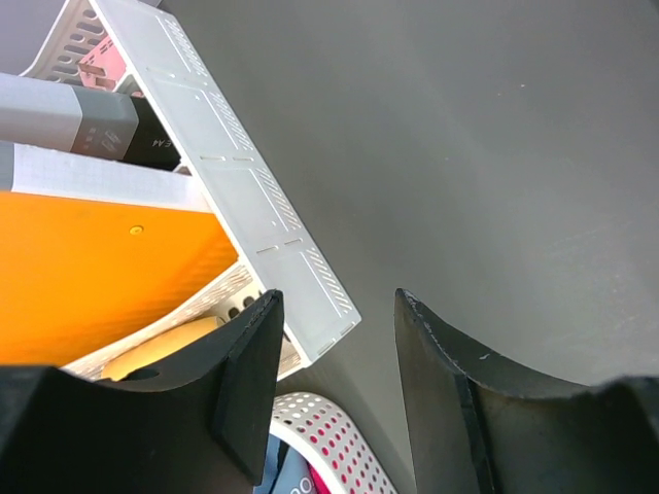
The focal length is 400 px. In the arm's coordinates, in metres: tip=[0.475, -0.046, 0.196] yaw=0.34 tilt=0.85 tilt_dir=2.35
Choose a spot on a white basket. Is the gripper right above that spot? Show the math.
White basket: at (310, 422)
Going straight down, the gripper lands at: (441, 247)
Error right in the picture ~ -0.087 m
Error up in the picture ~ -0.136 m
Picture right, in the arm's axes = (cos(yaw), sin(yaw)) = (cos(0.34), sin(0.34)) = (0.943, 0.333)
Picture up, in the arm's axes = (-sin(yaw), cos(yaw)) = (-0.333, 0.943)
Move = error right * picture right + error up * picture up = -0.087 * (0.943, 0.333) + (-0.136) * (-0.333, 0.943) = (-0.037, -0.157) m
Goal = tip + move = (0.475, -0.046) + (-0.037, -0.157) = (0.438, -0.203) m
Length of the move = sqrt((-0.037)**2 + (-0.157)**2) = 0.161 m
Lined up (within 0.02 m)? 0.161 >= 0.02, so no
